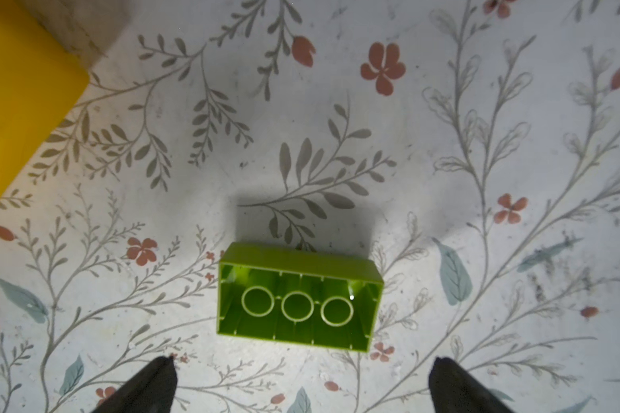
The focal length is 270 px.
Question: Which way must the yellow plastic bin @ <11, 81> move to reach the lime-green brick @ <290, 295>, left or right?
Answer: right

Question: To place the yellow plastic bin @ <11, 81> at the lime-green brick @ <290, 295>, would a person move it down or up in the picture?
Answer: down

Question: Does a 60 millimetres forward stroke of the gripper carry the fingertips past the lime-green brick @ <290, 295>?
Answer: yes

